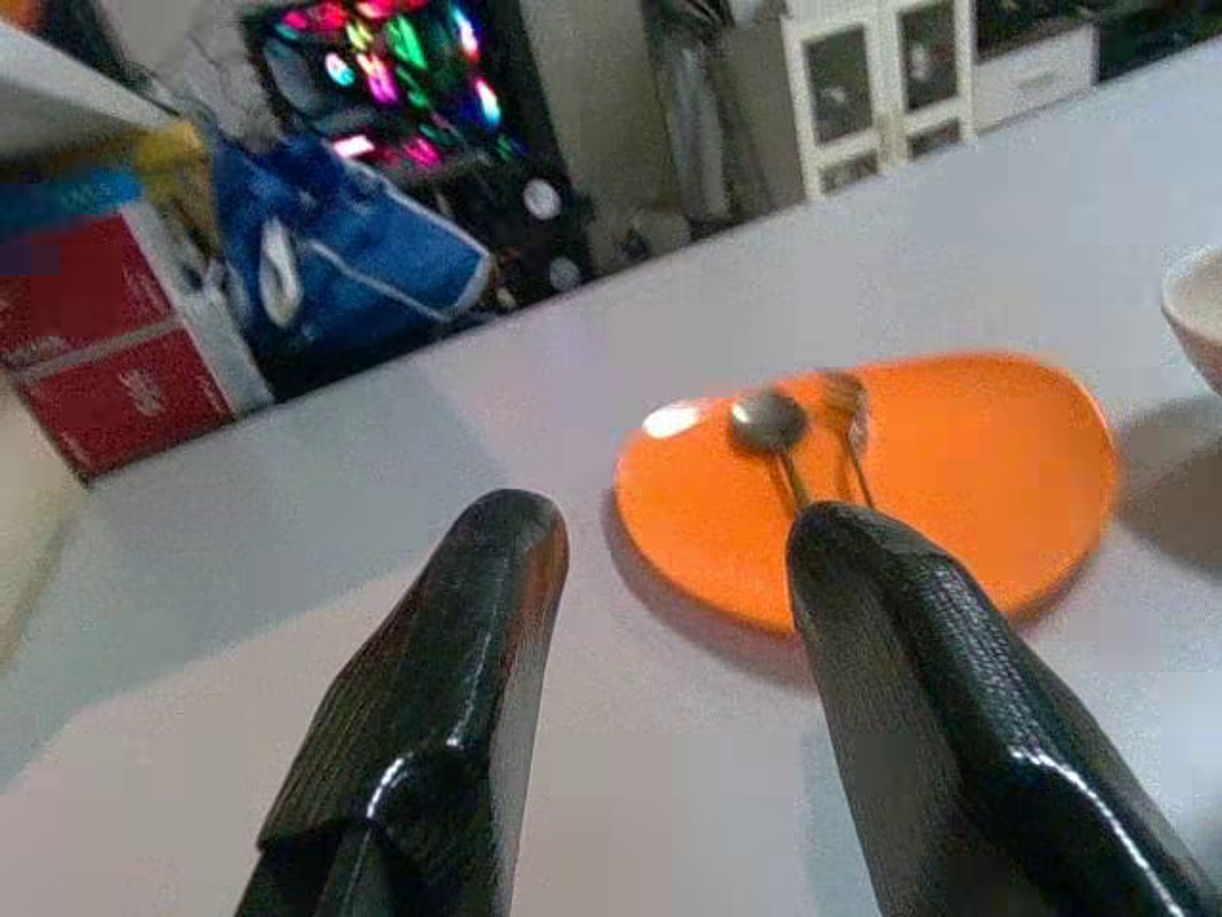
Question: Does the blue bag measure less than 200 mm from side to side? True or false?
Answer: False.

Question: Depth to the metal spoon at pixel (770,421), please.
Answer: 419 mm.

